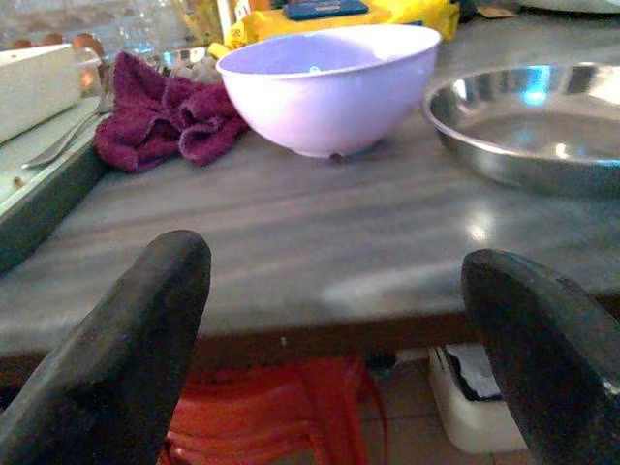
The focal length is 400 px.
Q1. Compared to the surface at (276, 313), how much farther from the lens is the surface at (56, 114)? I need it in millimetres.
A1. 194 millimetres

Q2. Which object, the surface at (503, 370) or the surface at (273, 278), has more distance to the camera?
A2. The surface at (273, 278)

Q3. Which is further into the scene, the surface at (357, 123) or the surface at (391, 241)?
A3. The surface at (357, 123)

Q4. From the surface at (503, 370), how far is the surface at (391, 241)? I need it in millimetres.
A4. 113 millimetres

Q5. Give an estimate of the distance between the surface at (273, 278) and the surface at (357, 123). I need it in millimetres.
A5. 110 millimetres

Q6. What's the 3D distance the surface at (56, 114) to the surface at (276, 313)? I need it in millimetres.
A6. 327 millimetres

Q7. What depth does the camera see the surface at (203, 178) at? I need it in millimetres.
A7. 277 millimetres

